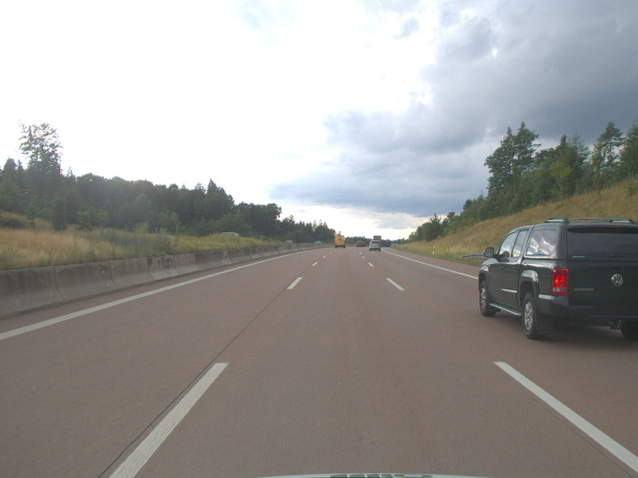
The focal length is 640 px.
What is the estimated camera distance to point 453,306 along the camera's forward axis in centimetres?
1488

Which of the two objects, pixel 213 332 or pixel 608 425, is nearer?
pixel 608 425

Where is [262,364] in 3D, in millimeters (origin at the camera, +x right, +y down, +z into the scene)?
(-678, 1451, 7866)

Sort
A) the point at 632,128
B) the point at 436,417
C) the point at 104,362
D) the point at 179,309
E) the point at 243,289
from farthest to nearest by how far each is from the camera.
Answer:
the point at 632,128
the point at 243,289
the point at 179,309
the point at 104,362
the point at 436,417

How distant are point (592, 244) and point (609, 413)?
269 cm

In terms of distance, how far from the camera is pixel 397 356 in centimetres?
836

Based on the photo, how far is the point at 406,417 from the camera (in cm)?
557

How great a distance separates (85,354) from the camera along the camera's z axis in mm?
8485

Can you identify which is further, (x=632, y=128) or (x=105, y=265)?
(x=632, y=128)

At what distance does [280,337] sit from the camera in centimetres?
999

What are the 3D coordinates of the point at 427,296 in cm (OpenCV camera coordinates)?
(297, 150, 1751)

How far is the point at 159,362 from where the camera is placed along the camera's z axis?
314 inches

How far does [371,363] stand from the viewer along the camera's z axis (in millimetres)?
7976

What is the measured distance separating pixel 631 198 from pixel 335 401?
4311cm

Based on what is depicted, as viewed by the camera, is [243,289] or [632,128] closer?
[243,289]

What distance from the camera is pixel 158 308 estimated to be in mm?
14107

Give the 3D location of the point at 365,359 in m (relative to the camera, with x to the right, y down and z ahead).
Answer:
(0.60, 1.48, 8.27)

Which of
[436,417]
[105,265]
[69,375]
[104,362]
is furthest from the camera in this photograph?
[105,265]

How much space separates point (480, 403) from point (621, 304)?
9.40 ft

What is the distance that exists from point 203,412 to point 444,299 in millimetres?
11806

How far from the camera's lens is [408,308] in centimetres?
1425

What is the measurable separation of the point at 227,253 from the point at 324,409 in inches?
1219

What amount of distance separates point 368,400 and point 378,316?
675 cm
